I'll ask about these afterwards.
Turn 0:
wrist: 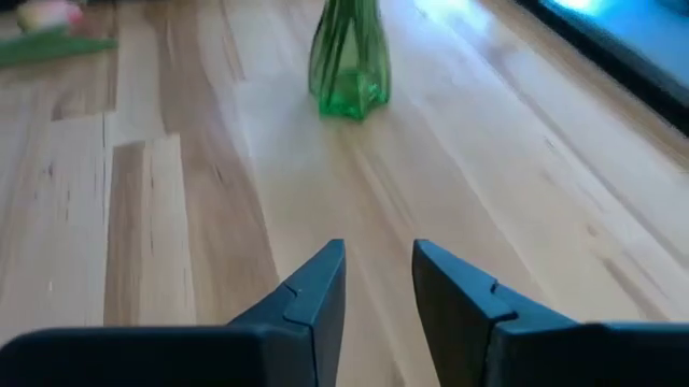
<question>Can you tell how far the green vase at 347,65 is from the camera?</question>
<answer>9.5in</answer>
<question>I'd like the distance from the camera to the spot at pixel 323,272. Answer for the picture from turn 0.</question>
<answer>3.1in</answer>
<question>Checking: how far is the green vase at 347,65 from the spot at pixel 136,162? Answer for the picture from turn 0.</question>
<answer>6.2in</answer>
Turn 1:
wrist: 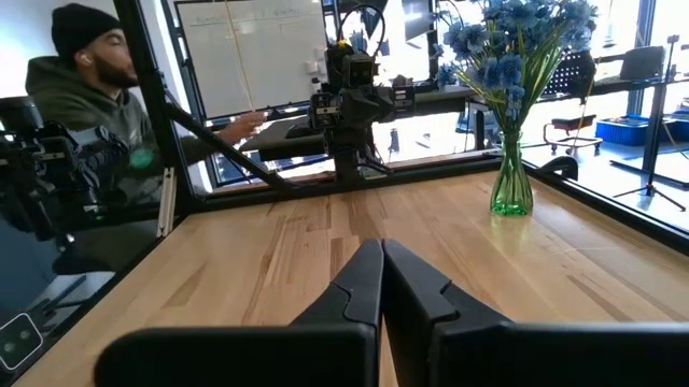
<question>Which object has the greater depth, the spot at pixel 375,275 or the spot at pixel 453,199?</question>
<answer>the spot at pixel 453,199</answer>
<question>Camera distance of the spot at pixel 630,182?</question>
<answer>104.5in</answer>
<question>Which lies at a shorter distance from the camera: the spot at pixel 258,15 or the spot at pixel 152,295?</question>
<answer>the spot at pixel 152,295</answer>
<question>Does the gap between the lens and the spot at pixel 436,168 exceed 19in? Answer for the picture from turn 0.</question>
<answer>no</answer>
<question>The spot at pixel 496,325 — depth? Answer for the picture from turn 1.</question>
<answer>1.7in</answer>
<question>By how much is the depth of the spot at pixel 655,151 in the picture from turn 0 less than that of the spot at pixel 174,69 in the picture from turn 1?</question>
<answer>102.9in</answer>
